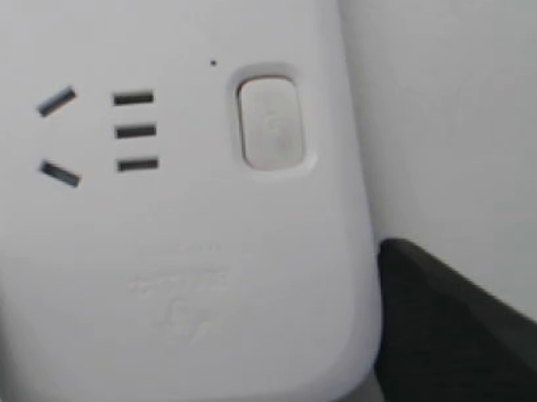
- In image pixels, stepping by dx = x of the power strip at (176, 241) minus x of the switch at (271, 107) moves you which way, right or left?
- left
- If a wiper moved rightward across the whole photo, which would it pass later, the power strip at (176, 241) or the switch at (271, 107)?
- the switch
